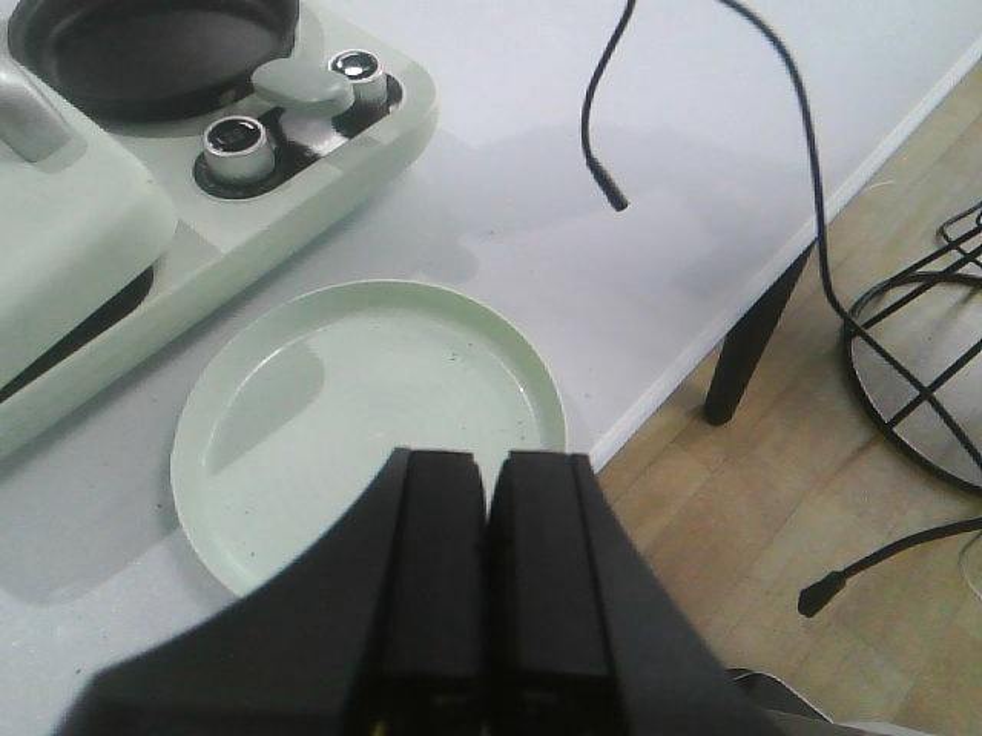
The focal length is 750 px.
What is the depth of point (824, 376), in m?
1.414
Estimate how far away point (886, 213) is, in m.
1.674
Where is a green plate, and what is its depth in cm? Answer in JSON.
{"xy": [362, 368], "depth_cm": 39.9}
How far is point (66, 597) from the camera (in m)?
0.330
